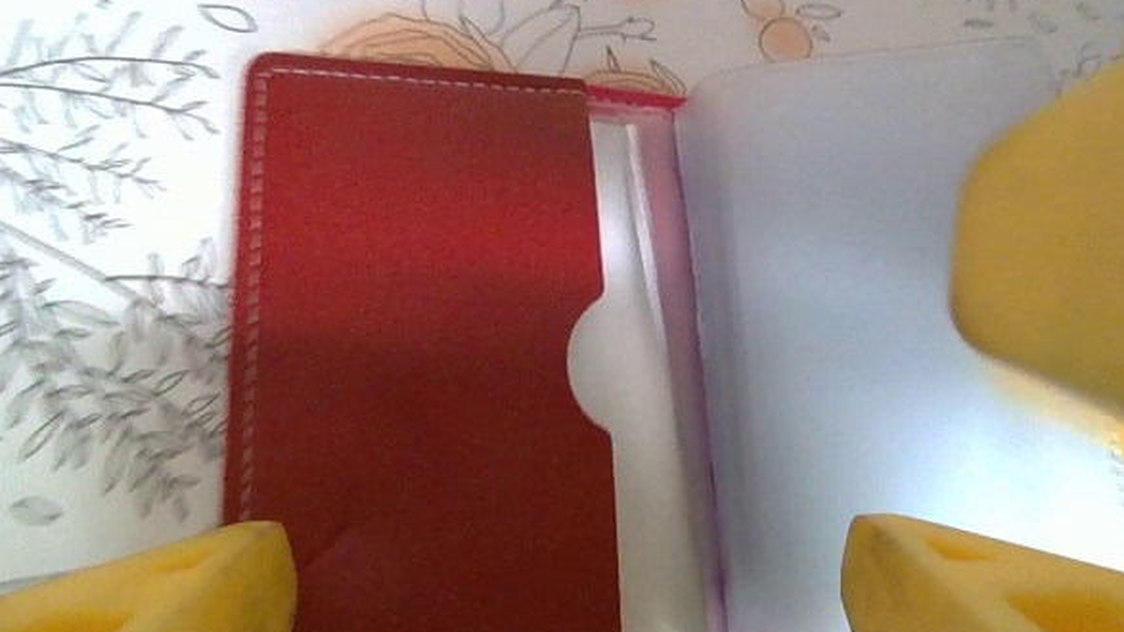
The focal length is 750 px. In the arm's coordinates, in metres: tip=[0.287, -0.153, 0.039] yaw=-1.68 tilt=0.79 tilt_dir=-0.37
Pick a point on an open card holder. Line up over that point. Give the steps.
Open card holder: at (426, 393)
Where the gripper would land: (536, 546)
Offset right in the picture: about -0.017 m
Offset up in the picture: about 0.022 m
Picture right, in the arm's axes = (cos(yaw), sin(yaw)) = (cos(-1.68), sin(-1.68)) = (-0.109, -0.994)
Picture up, in the arm's axes = (-sin(yaw), cos(yaw)) = (0.994, -0.109)
Move = offset right * picture right + offset up * picture up = -0.017 * (-0.109, -0.994) + 0.022 * (0.994, -0.109) = (0.024, 0.014) m
New position = tip + move = (0.287, -0.153) + (0.024, 0.014) = (0.311, -0.139) m
Distance to move = sqrt(0.024^2 + 0.014^2) = 0.028 m
Already lined up (within 0.02 m)? 0.028 >= 0.02, so no
